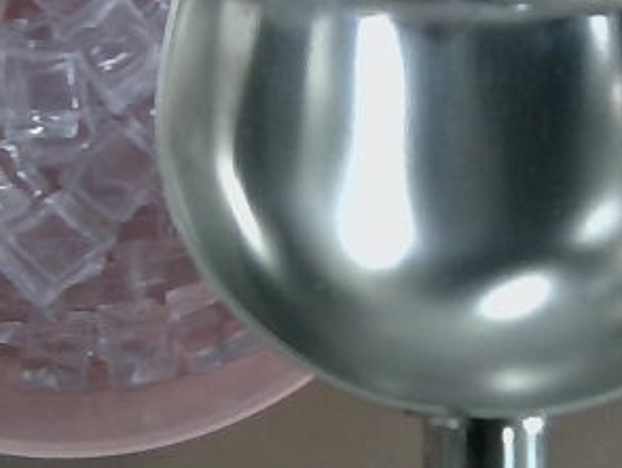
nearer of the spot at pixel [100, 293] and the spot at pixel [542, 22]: The spot at pixel [542, 22].
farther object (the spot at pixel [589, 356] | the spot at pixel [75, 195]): The spot at pixel [75, 195].
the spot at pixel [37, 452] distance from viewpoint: 234 millimetres.
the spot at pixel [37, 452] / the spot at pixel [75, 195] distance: 77 millimetres.
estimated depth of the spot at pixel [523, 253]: 129 millimetres.
